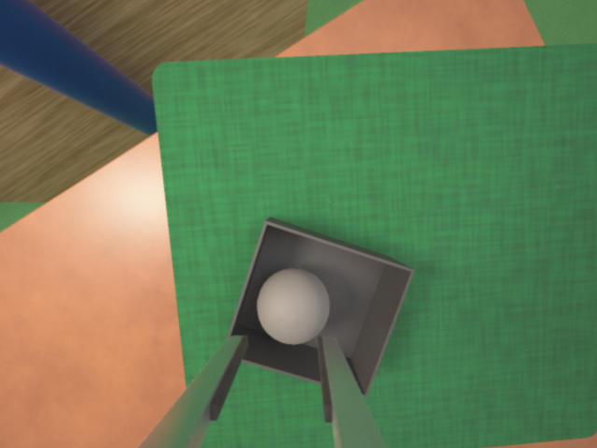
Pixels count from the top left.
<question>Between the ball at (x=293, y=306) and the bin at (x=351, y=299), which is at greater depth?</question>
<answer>I think the bin.</answer>
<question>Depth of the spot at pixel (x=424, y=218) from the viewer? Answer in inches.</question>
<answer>Close to 10.5 in.</answer>
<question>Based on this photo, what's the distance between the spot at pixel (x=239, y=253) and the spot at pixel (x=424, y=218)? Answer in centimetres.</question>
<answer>About 20.0 cm.</answer>
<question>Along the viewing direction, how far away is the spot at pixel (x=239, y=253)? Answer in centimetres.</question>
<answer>Maybe 26.2 cm.</answer>
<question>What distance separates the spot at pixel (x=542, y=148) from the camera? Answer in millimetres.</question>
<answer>265 mm.</answer>
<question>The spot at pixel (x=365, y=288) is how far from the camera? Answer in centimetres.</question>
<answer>Looks like 26.8 cm.</answer>
